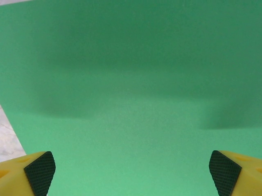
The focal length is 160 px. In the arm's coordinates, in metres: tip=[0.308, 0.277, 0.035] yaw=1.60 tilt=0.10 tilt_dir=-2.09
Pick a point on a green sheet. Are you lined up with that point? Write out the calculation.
Green sheet: at (131, 81)
Going straight down, the gripper lands at: (134, 134)
Gap right in the picture ≈ -0.002 m
Gap up in the picture ≈ 0.040 m
Picture right, in the arm's axes = (cos(yaw), sin(yaw)) = (cos(1.60), sin(1.60)) = (-0.029, 1.000)
Picture up, in the arm's axes = (-sin(yaw), cos(yaw)) = (-1.000, -0.029)
Move = gap right · picture right + gap up · picture up = -0.002 · (-0.029, 1.000) + 0.040 · (-1.000, -0.029) = (-0.040, -0.003) m
New position = tip + move = (0.308, 0.277) + (-0.040, -0.003) = (0.268, 0.274) m
Length of the move = √((-0.040)² + (-0.003)²) = 0.040 m
Lined up (within 0.02 m)? 0.040 ≥ 0.02, so no
